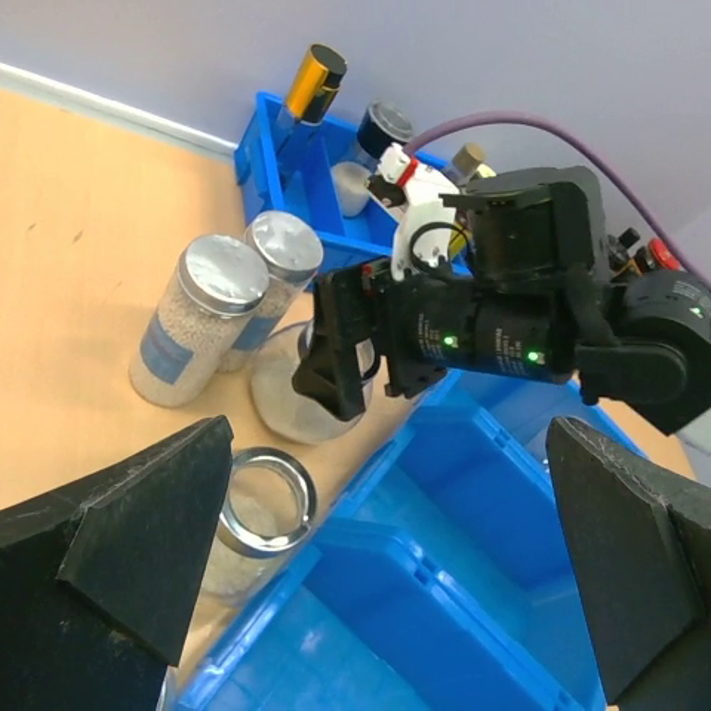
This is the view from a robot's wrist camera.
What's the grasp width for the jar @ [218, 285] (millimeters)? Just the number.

54

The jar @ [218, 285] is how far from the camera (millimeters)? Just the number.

365

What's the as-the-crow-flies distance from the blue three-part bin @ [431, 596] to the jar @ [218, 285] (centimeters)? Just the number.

24.5

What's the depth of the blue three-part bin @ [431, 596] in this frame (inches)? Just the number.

15.1

